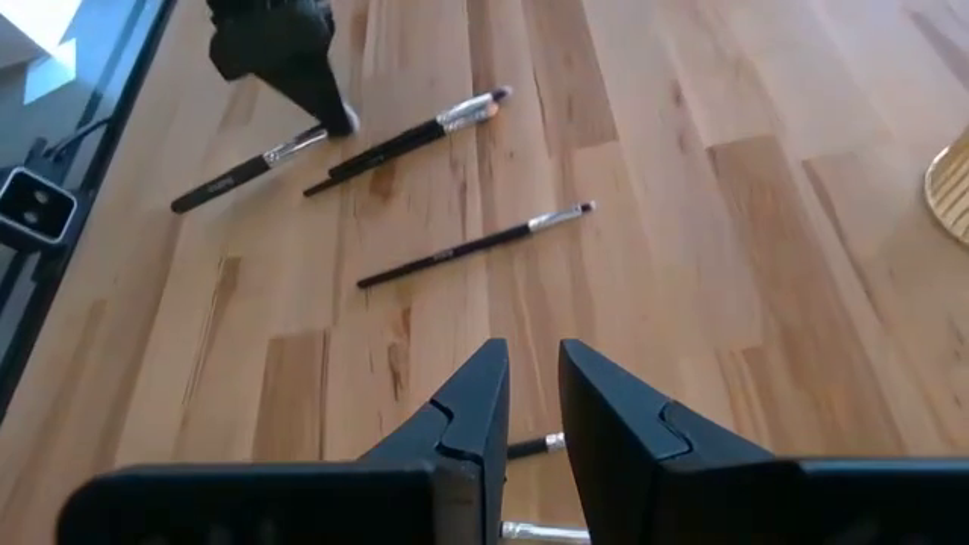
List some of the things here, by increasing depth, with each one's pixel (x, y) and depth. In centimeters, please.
1. black makeup brush: [535, 224]; 27.7 cm
2. black makeup brush: [258, 165]; 34.5 cm

